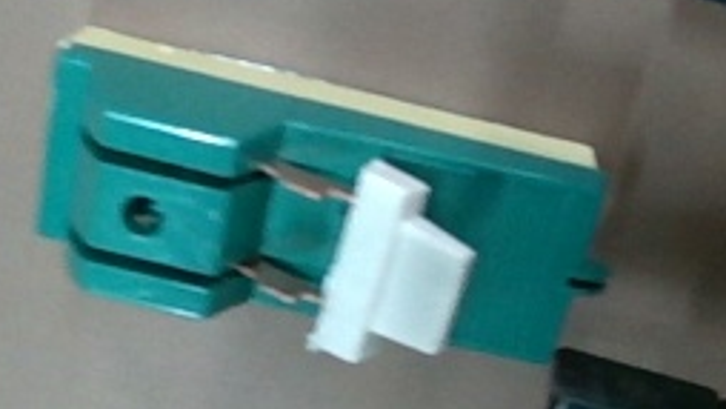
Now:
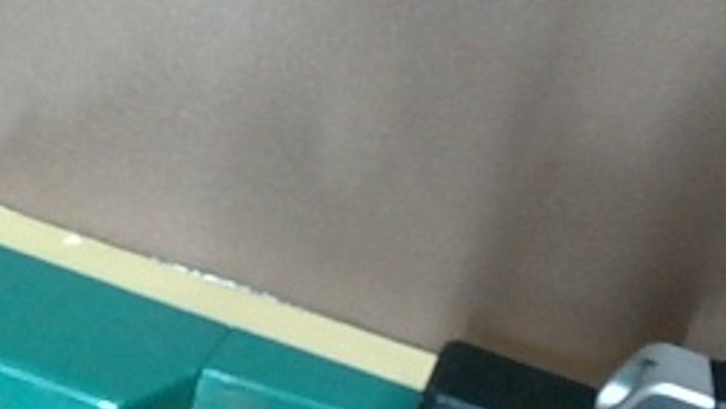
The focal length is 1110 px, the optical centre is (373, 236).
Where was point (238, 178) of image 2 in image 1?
out of view
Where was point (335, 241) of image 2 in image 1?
[370, 32]
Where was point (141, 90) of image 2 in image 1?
out of view
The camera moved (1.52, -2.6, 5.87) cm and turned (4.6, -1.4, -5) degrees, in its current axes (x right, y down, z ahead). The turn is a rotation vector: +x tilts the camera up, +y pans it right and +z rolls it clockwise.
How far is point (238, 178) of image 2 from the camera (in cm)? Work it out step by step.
Match in image 1: out of view, so can't triangulate
Estimated depth ≈ 19.1 cm
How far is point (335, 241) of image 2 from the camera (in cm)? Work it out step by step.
Match in image 1: (370, 32)
Lens distortion: small
Corrected for the turn = (370, 32) rotated by (-4.6, 1.4, 5) degrees = (411, 124)
Shift in y = 124 − 241 = -117 px
Pixels from centre = 124 − 236 = -112 px
Depth = (focal length × move down − pixels from centre × move ahead) ÷ shift = (1110 × (-2.6) − (-112) × 5.87) ÷ (-117) = (-2886 − (-657.44)) ÷ (-117) = -2228.56 ÷ (-117) = 19.0 cm
